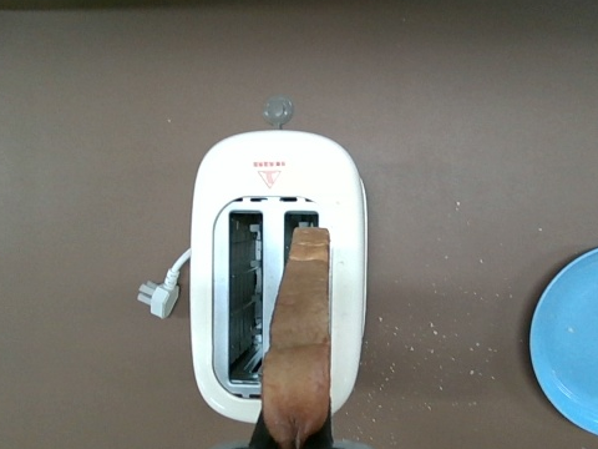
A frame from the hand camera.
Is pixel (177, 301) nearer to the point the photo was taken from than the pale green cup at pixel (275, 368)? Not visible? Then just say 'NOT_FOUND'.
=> NOT_FOUND
Give me the range from the camera to the toaster at pixel (213, 289). I need it in cm. Round it. Not visible? Then just say 'NOT_FOUND'.
=> 36 cm
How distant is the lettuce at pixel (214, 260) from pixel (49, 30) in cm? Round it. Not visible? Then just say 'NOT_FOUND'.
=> NOT_FOUND
